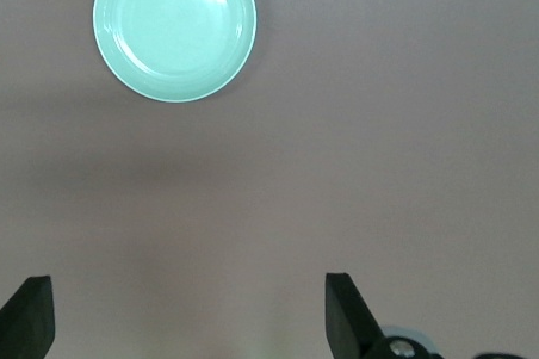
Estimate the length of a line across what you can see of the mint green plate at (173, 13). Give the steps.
Actual span ≈ 19.7 cm
Opposite edges: (93, 19), (255, 19)
Apparent span = 255 − 93 = 162 px
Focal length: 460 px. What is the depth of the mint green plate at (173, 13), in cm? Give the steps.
Distance = focal length × actual span / apparent span = 460 × 19.7 / 162 = 55.9 cm
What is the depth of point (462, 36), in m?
0.57
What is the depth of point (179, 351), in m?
0.68
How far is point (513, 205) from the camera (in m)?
0.61
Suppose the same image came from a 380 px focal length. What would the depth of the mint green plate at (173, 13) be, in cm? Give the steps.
Distance = focal length × actual span / apparent span = 380 × 19.7 / 162 = 46.2 cm
